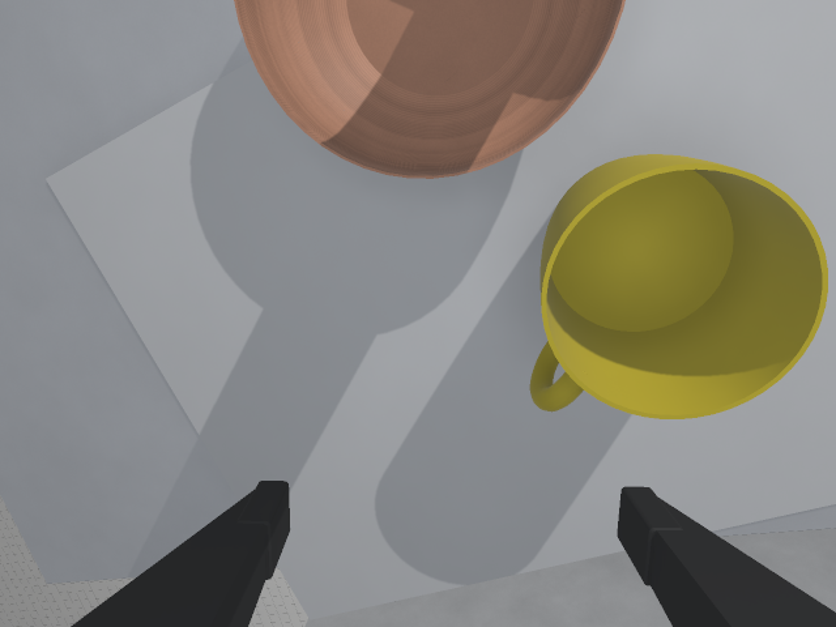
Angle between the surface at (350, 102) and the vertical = 50 deg
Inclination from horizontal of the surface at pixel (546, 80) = 44 deg
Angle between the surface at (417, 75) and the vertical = 90 deg
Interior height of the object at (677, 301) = 8 cm
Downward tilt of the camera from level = 68 deg
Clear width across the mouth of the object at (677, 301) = 9 cm
